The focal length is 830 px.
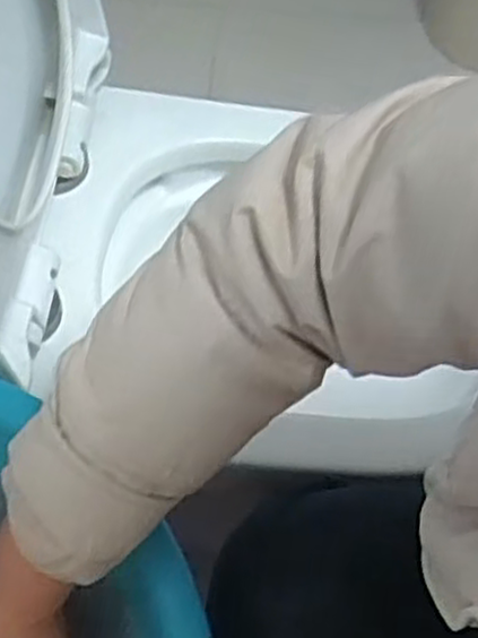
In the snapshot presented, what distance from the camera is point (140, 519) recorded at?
390 mm

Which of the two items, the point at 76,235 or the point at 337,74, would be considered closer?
the point at 76,235

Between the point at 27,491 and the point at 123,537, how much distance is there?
50 millimetres

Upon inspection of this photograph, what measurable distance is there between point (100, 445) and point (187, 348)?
0.06 m

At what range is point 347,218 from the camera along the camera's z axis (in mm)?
313

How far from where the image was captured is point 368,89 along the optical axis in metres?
1.50

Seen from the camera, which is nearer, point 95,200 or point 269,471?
point 269,471

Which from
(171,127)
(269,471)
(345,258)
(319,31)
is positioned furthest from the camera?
(319,31)

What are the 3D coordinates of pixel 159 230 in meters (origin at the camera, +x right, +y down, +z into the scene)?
(-0.074, -0.083, 0.786)

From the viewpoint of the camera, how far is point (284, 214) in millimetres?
324

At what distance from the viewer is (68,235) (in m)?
0.76

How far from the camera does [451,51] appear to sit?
1325mm

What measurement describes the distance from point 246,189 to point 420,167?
2.95 inches

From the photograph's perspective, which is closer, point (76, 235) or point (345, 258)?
point (345, 258)

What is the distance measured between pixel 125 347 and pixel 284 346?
7.1cm

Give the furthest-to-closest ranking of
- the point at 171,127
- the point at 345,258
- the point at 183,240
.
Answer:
the point at 171,127 → the point at 183,240 → the point at 345,258

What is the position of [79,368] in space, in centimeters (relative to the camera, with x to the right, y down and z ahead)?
(-7.3, 2.2, 38.0)

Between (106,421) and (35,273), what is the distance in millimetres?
263

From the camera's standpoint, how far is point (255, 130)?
755mm

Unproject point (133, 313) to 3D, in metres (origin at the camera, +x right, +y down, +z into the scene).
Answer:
(-0.046, -0.002, 0.368)

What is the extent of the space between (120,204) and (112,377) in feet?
1.39

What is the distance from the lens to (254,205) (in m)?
0.33

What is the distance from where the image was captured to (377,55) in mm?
1431
